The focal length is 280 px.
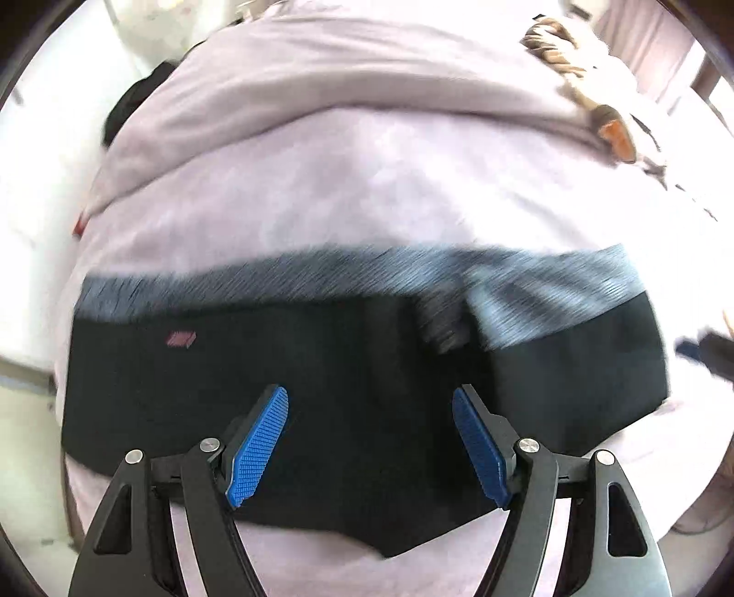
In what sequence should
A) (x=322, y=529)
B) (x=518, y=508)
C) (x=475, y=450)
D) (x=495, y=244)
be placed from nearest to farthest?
(x=518, y=508) → (x=475, y=450) → (x=322, y=529) → (x=495, y=244)

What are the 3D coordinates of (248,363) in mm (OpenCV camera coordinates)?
(-88, 37, 191)

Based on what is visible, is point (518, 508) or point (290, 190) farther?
point (290, 190)

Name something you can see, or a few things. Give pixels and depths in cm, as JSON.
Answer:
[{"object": "black pants", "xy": [358, 368], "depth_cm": 19.4}, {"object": "grey waistband", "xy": [321, 280], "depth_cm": 20.5}, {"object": "small red label", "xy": [181, 339], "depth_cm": 19.2}, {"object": "lilac quilted bedspread", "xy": [367, 184], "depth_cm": 23.6}]

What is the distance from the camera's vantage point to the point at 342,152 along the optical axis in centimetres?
24.9

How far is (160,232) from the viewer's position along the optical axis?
22.4 cm

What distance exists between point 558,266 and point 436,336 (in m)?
0.101

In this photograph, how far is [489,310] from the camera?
6.65 inches

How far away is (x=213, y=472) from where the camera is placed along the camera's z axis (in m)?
0.062

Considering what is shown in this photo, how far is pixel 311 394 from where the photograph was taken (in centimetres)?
18.7

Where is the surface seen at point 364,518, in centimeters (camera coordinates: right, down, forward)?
(-0.4, 13.9, 15.5)

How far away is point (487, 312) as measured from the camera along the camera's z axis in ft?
0.553

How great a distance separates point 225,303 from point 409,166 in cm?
20.6

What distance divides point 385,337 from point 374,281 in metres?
0.041

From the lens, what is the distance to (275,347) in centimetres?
19.6

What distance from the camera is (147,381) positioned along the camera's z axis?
0.585 ft

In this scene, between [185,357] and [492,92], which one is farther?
[492,92]

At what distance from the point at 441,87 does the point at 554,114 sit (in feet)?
0.560
